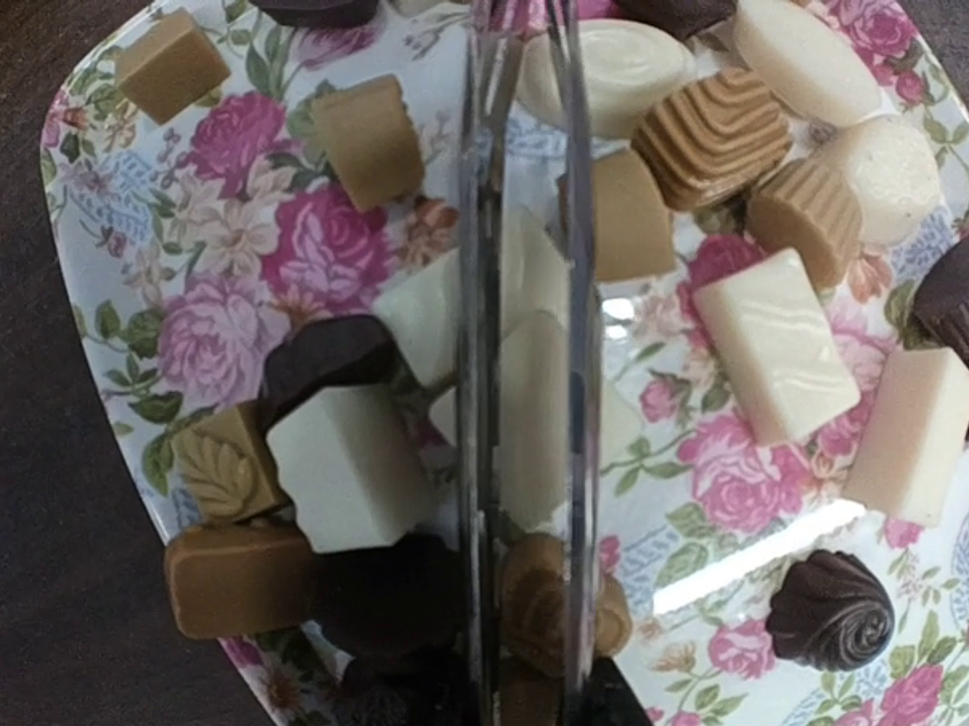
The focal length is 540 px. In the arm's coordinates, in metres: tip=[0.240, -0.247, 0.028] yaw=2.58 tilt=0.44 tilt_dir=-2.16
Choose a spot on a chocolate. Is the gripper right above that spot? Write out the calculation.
Chocolate: pixel (775, 338)
Going straight down, the gripper lands at: (526, 673)
Error right in the image ~ 0.046 m
Error up in the image ~ 0.064 m
Image right, in the arm's axes = (cos(yaw), sin(yaw)) = (cos(2.58), sin(2.58)) = (-0.846, 0.533)
Image up, in the arm's axes = (-sin(yaw), cos(yaw)) = (-0.533, -0.846)
Move = error right * image right + error up * image up = 0.046 * (-0.846, 0.533) + 0.064 * (-0.533, -0.846) = (-0.073, -0.030) m
Target = tip + move = (0.240, -0.247) + (-0.073, -0.030) = (0.167, -0.277) m
Distance to move = sqrt((-0.073)**2 + (-0.030)**2) = 0.079 m
Lined up (within 0.02 m)? 0.079 >= 0.02, so no
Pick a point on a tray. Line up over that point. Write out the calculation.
Tray: pixel (233, 225)
Going straight down, the gripper lands at: (526, 673)
Error right in the image ~ -0.065 m
Error up in the image ~ 0.092 m
Image right, in the arm's axes = (cos(yaw), sin(yaw)) = (cos(2.58), sin(2.58)) = (-0.846, 0.533)
Image up, in the arm's axes = (-sin(yaw), cos(yaw)) = (-0.533, -0.846)
Move = error right * image right + error up * image up = -0.065 * (-0.846, 0.533) + 0.092 * (-0.533, -0.846) = (0.006, -0.112) m
Target = tip + move = (0.240, -0.247) + (0.006, -0.112) = (0.246, -0.359) m
Distance to move = sqrt(0.006**2 + (-0.112)**2) = 0.112 m
Lined up before the move (within 0.02 m)? 0.112 >= 0.02, so no
